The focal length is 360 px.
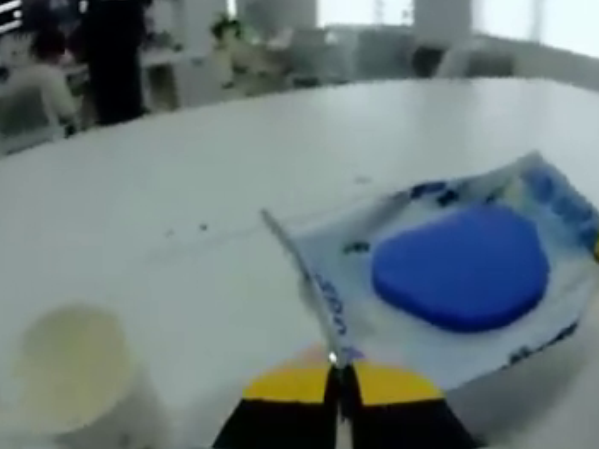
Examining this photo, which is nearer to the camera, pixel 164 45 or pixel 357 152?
pixel 357 152

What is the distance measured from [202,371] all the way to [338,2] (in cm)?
422.9

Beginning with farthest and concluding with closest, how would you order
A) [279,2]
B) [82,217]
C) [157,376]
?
[279,2] → [82,217] → [157,376]

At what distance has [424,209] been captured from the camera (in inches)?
8.38

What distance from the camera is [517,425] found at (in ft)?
0.485

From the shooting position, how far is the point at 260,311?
0.247m

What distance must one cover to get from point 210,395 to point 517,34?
2.681 meters

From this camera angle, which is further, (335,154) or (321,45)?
(321,45)

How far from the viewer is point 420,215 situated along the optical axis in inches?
8.24

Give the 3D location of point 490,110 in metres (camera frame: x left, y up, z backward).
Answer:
(-0.450, 0.271, -0.744)

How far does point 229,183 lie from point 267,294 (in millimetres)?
210

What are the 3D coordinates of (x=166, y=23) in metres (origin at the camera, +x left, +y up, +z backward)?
(2.176, 3.101, -4.797)

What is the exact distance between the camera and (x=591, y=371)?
0.531 ft

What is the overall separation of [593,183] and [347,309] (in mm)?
476

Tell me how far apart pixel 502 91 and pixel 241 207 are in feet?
3.348

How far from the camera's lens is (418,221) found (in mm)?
206

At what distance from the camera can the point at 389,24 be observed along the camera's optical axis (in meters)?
2.971

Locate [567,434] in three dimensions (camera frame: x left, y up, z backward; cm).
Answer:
(-14.2, -11.9, -13.3)

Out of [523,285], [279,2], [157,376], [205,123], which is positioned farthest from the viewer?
[279,2]

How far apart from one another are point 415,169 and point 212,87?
2.725 m

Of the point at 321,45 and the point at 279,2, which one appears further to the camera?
the point at 279,2

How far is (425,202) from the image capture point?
0.217m

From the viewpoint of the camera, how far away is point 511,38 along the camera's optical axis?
1.950 m
